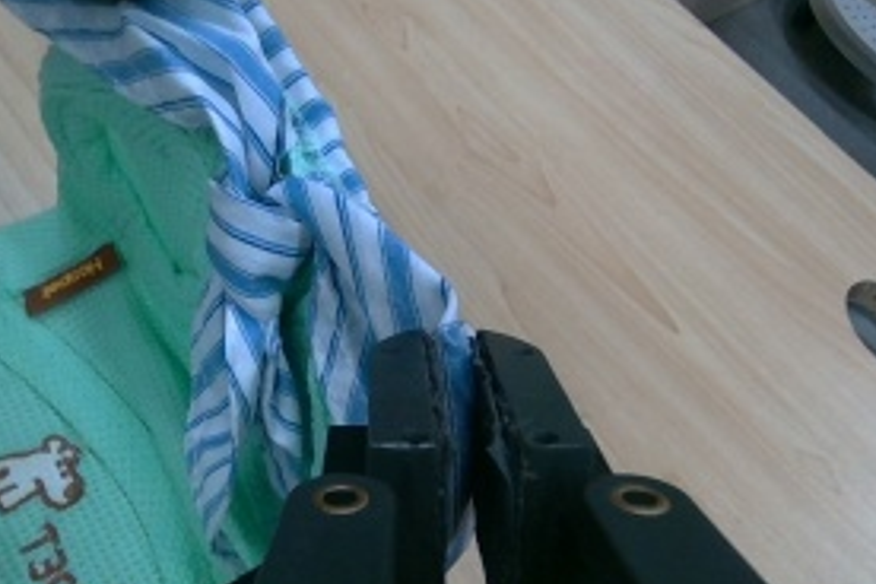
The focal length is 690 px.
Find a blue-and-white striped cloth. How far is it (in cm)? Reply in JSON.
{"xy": [185, 46], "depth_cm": 10.6}
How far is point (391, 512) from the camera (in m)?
0.07
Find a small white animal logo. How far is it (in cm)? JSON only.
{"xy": [30, 474], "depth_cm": 18.5}
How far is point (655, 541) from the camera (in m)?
0.06
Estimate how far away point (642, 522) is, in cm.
6.5
